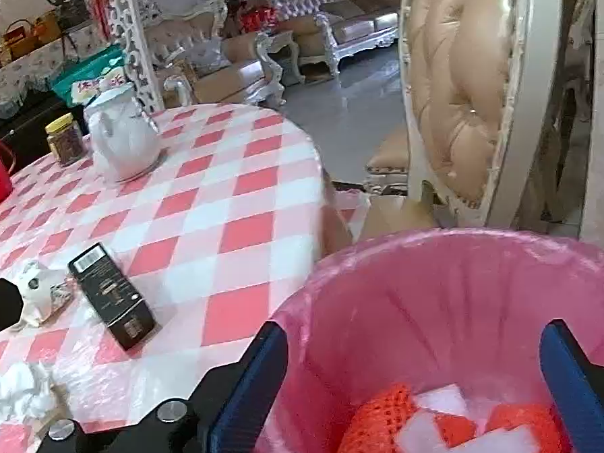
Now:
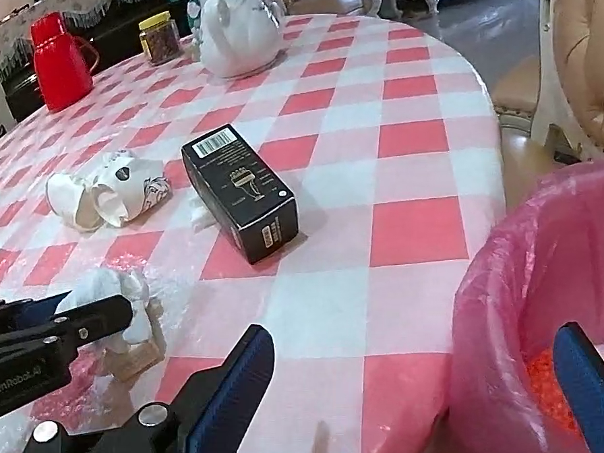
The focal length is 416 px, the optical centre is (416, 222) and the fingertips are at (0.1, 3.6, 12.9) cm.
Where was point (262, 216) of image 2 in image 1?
[121, 316]
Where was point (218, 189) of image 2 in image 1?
[92, 297]
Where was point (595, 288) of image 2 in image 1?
[420, 339]
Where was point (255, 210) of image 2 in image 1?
[117, 311]
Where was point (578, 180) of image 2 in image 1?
[357, 257]
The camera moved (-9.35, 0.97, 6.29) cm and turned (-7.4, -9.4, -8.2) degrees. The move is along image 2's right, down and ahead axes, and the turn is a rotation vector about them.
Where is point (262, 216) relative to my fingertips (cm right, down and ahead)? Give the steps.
Match in image 1: (121, 316)
Lens distortion: too large to triangulate
Depth ~ 22.1 cm
Right of the camera ~ -8.6 cm
Down from the camera ~ -0.3 cm
Offset = (right, down, depth) - fingertips = (-8.6, -0.3, 22.1) - (0.1, 3.6, 12.9) = (-8.7, -3.9, 9.2) cm
Between the fingers? no
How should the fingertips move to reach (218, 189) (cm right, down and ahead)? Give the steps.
Match in image 1: (92, 297)
Lens distortion: too large to triangulate
Depth ~ 22.5 cm
Right of the camera ~ -11.6 cm
Down from the camera ~ -1.9 cm
Offset = (right, down, depth) - fingertips = (-11.6, -1.9, 22.5) - (0.1, 3.6, 12.9) = (-11.7, -5.5, 9.6) cm
Between the fingers? no
